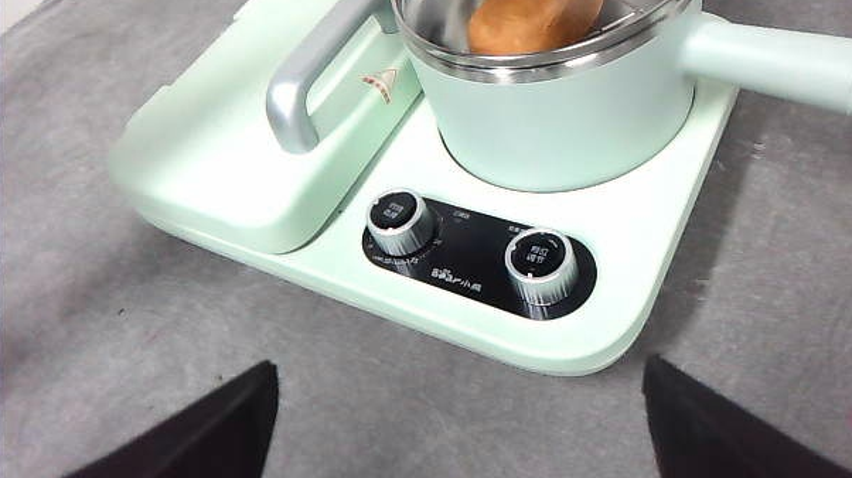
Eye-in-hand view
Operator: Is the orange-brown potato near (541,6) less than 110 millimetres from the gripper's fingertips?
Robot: Nope.
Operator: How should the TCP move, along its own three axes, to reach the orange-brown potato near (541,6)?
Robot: Right by 40 millimetres, up by 60 millimetres and forward by 230 millimetres.
